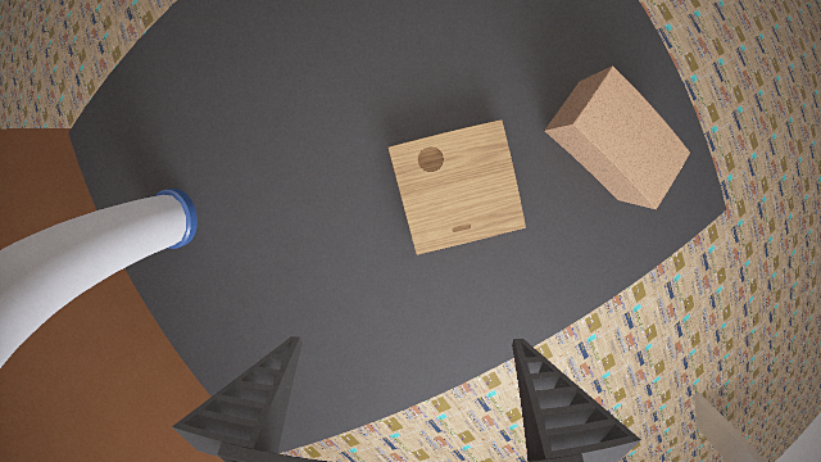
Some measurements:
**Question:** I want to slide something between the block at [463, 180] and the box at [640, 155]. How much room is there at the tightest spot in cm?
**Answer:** 5.9 centimetres

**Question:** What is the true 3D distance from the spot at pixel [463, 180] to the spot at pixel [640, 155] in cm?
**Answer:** 20.8 centimetres

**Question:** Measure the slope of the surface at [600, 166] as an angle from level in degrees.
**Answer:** 90°

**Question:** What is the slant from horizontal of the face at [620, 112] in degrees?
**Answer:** 0°

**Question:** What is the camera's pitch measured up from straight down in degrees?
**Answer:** 12°

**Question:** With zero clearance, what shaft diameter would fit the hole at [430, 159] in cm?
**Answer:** 3.0 centimetres

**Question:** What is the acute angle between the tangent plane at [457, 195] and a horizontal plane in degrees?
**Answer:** 0°

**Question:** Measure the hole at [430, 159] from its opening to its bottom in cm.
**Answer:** 1.6 centimetres

